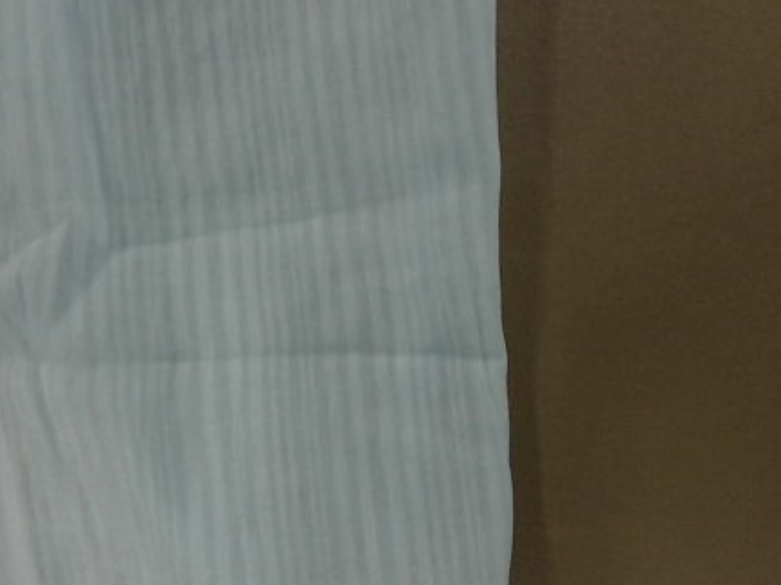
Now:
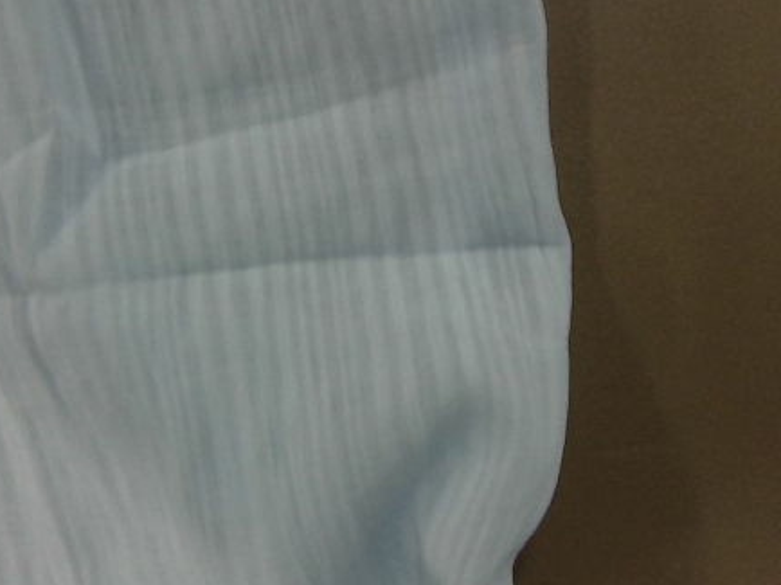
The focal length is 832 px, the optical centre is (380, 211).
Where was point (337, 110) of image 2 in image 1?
[317, 222]
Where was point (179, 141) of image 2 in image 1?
[177, 236]
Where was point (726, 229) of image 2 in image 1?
[645, 357]
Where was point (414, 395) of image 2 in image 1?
[362, 478]
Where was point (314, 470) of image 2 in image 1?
[269, 536]
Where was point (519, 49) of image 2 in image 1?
[478, 185]
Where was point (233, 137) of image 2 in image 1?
[225, 239]
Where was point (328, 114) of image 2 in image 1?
[309, 224]
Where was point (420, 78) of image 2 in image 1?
[390, 202]
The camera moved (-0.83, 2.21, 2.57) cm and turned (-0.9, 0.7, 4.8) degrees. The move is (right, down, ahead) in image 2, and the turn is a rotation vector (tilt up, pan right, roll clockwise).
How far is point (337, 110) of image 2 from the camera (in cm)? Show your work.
Same point in image 1: (317, 222)
Lens distortion: small
Without the rotation = (317, 222) rotated by (0.9, -0.7, -4.8) degrees = (307, 215)
Shift in y = 215 − 110 = 105 px
Pixels from centre = 215 − 211 = 4 px
Depth = (focal length × move down − pixels from centre × move ahead) / shift = (832 × 2.21 − 4 × 2.57) / 105 = (1838.72 − 10.28) / 105 = 1828.44 / 105 = 17.4 cm
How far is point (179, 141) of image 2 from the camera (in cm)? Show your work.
Same point in image 1: (177, 236)
Lens distortion: small
Without the rotation = (177, 236) rotated by (0.9, -0.7, -4.8) degrees = (169, 240)
Shift in y = 240 − 141 = 99 px
Pixels from centre = 240 − 211 = 29 px
Depth = (focal length × move down − pixels from centre × move ahead) / shift = (832 × 2.21 − 29 × 2.57) / 99 = (1838.72 − 74.53) / 99 = 1764.19 / 99 = 17.8 cm
